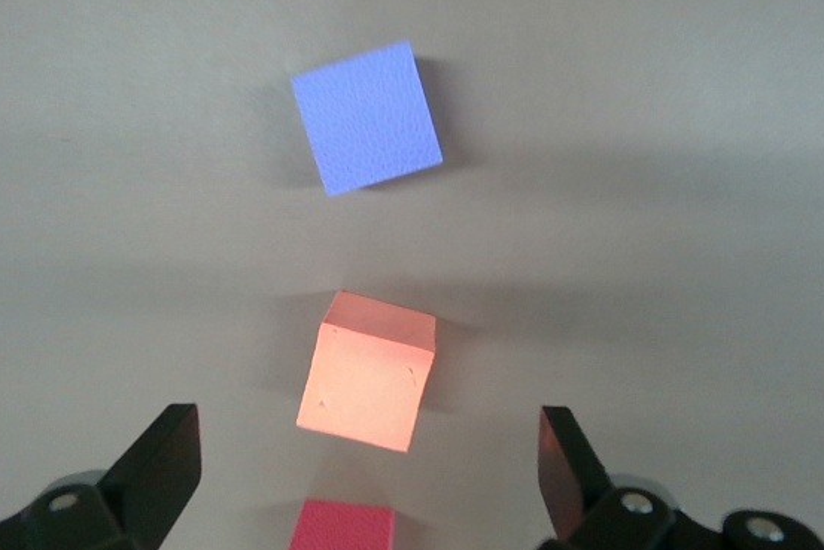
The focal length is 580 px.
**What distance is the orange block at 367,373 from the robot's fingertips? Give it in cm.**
~14 centimetres

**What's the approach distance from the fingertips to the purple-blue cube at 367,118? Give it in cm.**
~12 centimetres

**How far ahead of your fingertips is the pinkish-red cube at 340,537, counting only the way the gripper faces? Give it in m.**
~0.18 metres

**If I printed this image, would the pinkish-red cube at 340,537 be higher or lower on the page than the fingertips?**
lower

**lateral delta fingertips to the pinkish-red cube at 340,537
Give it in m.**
0.03 metres left

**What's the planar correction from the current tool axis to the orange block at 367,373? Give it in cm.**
1 centimetre left, 3 centimetres down

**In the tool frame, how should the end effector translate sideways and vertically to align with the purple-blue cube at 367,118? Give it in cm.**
1 centimetre left, 10 centimetres up

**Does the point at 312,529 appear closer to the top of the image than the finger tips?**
no

